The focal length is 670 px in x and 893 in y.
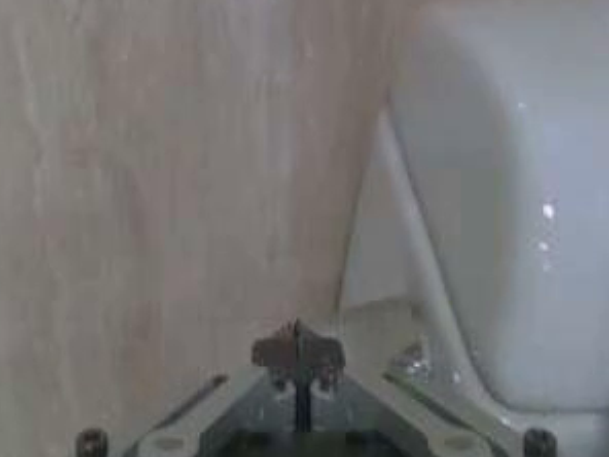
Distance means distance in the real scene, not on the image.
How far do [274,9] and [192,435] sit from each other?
0.245 metres

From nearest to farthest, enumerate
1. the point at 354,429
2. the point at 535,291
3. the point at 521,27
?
the point at 354,429
the point at 535,291
the point at 521,27

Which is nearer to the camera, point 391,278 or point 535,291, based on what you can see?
point 535,291

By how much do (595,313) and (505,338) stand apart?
1.11 inches

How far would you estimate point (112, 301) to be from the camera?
0.424 meters

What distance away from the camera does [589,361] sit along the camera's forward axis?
8.79 inches

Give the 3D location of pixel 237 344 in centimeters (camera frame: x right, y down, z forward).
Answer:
(-4.6, 5.8, 46.0)

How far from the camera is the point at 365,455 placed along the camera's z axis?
0.436 ft

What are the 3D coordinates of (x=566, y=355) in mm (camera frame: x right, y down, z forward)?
(84, 30, 223)

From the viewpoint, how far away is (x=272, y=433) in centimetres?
14.3

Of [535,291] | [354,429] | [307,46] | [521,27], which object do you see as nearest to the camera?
[354,429]

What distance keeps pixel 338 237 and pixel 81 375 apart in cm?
18.6

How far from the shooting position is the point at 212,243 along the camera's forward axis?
16.30 inches

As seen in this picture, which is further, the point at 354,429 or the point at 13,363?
the point at 13,363

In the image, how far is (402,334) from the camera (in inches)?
10.78

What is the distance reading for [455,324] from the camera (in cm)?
25.4

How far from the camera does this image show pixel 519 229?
0.732ft

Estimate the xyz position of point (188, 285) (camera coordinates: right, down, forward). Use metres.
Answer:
(-0.074, 0.026, 0.427)

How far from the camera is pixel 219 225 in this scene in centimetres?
40.9

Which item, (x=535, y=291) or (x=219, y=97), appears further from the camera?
(x=219, y=97)

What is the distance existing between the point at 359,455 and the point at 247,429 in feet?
0.079

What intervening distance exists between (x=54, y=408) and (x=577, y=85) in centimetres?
37.1

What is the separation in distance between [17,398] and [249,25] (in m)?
0.255
